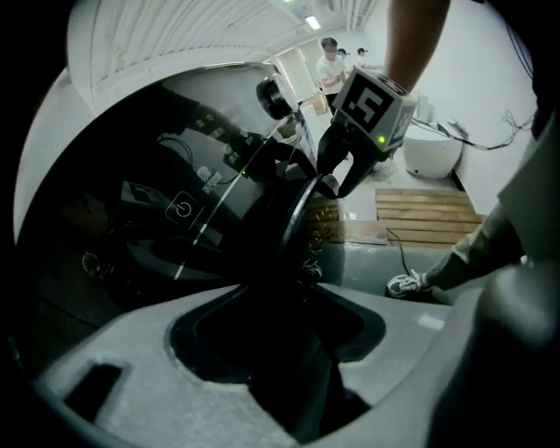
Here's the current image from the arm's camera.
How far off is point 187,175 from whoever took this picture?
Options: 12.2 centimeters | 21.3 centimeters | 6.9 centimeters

6.9 centimeters

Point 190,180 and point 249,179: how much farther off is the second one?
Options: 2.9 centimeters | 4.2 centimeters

4.2 centimeters

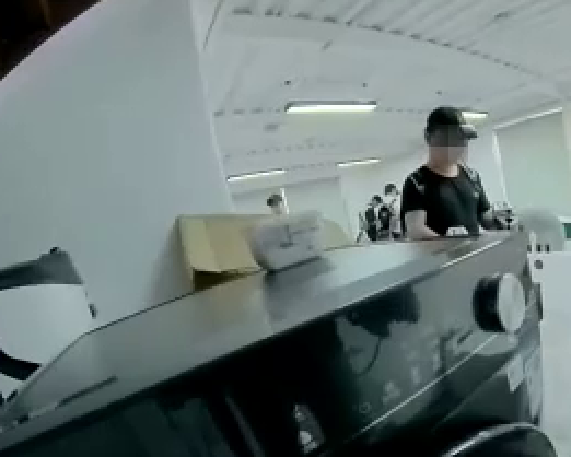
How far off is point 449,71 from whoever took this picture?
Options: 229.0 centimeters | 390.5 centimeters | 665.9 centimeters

390.5 centimeters

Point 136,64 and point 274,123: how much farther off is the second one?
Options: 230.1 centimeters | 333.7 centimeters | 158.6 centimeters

333.7 centimeters

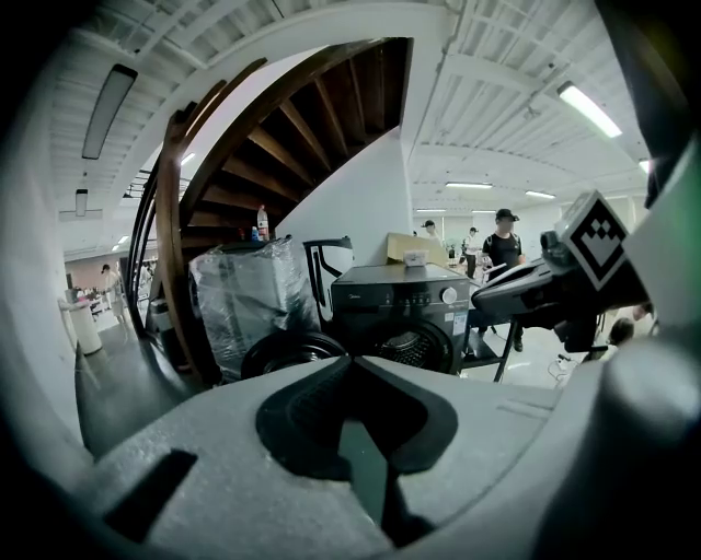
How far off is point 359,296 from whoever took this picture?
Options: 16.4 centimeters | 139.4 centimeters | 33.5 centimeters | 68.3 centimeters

68.3 centimeters

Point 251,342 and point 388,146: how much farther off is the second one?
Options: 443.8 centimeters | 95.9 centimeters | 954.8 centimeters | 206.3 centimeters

95.9 centimeters

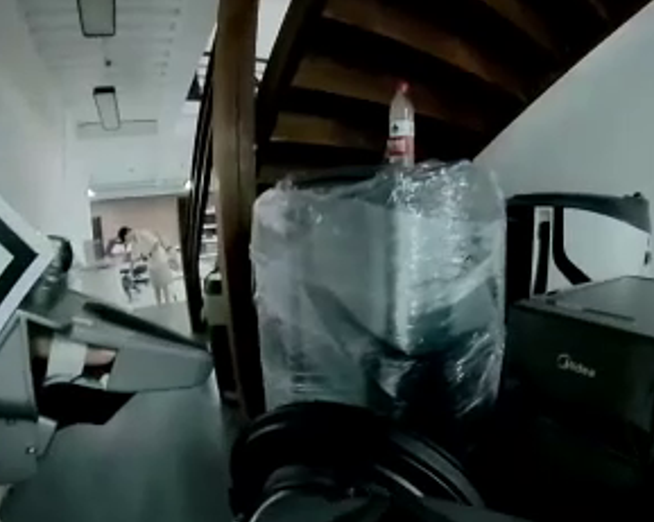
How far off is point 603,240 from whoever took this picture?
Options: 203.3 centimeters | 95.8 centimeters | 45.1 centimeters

95.8 centimeters

